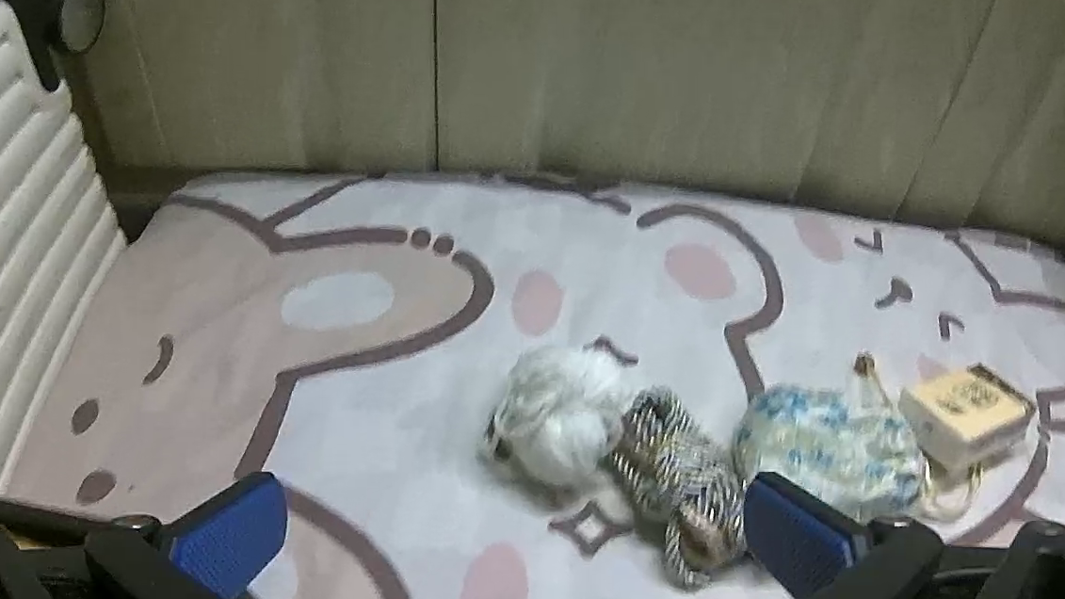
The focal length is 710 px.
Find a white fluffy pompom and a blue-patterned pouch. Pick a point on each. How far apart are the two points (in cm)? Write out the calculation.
White fluffy pompom: at (556, 419), depth ≈ 31.9 cm
Blue-patterned pouch: at (829, 447), depth ≈ 31.5 cm
Offset in the image plane ≈ 13.5 cm
Depth offset = 31.9 - 31.5 = 0.4 cm
Total distance = sqrt(offset in the image plane^2 + depth offset^2) = sqrt(13.5^2 + 0.4^2) = 13.5 cm
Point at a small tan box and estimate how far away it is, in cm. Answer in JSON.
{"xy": [966, 410], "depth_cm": 34.8}
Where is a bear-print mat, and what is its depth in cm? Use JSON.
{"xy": [378, 381], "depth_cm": 37.6}
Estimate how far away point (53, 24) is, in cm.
31.9
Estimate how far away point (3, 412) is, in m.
0.31
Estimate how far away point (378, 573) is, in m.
0.30
